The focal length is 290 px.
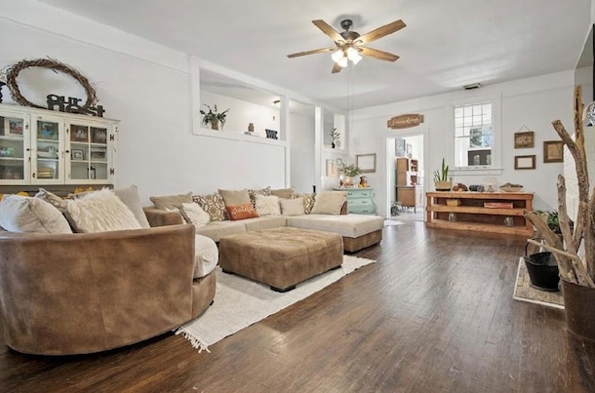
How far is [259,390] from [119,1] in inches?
152

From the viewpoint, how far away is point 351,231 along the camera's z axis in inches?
148

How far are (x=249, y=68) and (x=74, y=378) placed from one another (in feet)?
15.3

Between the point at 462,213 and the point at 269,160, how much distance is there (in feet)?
13.6

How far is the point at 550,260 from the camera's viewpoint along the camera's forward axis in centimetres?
265

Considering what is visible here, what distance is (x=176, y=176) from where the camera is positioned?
4305 mm

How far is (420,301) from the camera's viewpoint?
2.30 m

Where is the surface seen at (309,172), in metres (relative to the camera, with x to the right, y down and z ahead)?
(0.34, -0.69, 8.00)

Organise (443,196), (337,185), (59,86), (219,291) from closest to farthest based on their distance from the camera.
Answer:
(219,291)
(59,86)
(443,196)
(337,185)

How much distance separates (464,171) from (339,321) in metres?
5.58

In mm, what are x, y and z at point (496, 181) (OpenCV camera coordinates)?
(4101, -302, 5822)

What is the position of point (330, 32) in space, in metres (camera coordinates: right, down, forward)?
(0.35, -1.73, 2.99)

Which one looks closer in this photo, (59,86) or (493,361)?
(493,361)

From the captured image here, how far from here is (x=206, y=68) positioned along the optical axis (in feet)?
15.1

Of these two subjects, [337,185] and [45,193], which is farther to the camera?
[337,185]

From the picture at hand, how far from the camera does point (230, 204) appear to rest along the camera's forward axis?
4387mm

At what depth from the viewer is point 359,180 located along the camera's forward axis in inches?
298

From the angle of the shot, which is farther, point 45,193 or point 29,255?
point 45,193

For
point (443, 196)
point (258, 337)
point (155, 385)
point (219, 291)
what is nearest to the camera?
point (155, 385)

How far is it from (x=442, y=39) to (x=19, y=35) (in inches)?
195

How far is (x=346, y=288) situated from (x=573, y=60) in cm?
542

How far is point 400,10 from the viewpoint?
3169 mm

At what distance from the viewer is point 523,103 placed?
18.1 feet
